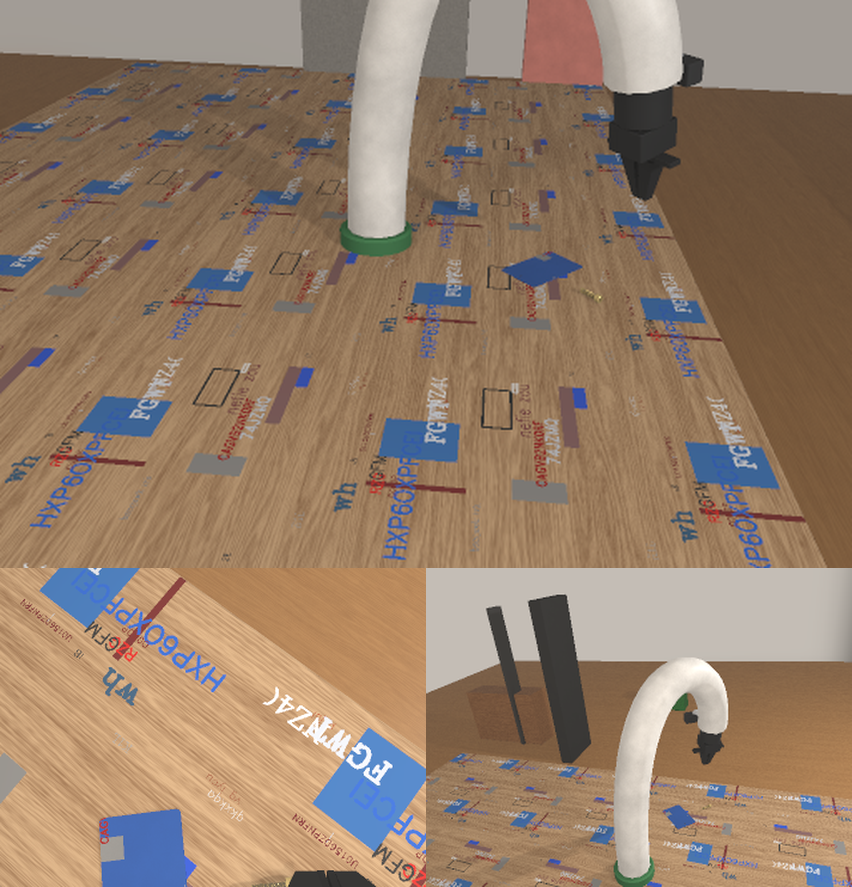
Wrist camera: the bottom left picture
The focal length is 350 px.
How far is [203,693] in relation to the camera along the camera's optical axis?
0.24 metres

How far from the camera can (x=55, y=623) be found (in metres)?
0.27

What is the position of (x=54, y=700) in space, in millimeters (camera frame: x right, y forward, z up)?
(-107, 262, 19)

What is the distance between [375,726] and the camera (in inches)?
8.53

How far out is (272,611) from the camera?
1085 millimetres

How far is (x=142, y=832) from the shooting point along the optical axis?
0.24 m

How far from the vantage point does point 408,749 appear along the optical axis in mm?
211

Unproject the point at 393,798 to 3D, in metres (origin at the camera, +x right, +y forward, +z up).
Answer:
(0.117, 0.209, -0.046)

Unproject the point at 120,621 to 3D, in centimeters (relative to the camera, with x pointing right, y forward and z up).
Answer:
(-6.4, 26.1, 7.7)

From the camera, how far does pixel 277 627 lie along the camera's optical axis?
3.527ft

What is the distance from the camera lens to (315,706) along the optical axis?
0.742ft

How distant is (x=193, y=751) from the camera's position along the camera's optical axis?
9.38 inches
